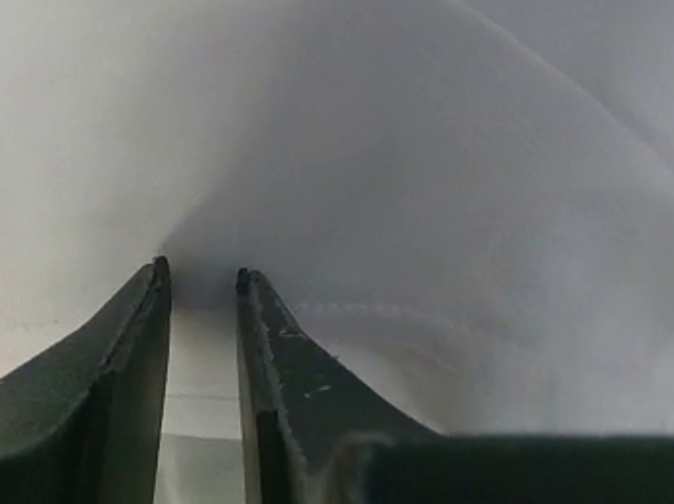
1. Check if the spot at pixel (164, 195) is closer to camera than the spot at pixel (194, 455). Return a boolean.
true
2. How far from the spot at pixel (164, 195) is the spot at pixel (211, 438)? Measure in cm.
around 5.7 centimeters
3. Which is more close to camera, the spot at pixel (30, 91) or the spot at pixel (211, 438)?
the spot at pixel (30, 91)
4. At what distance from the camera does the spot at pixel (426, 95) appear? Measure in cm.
around 13.7 centimeters
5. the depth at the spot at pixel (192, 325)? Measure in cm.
around 15.9 centimeters
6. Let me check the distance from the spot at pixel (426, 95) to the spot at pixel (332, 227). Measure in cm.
around 3.1 centimeters
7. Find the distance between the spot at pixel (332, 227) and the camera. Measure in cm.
around 14.9 centimeters
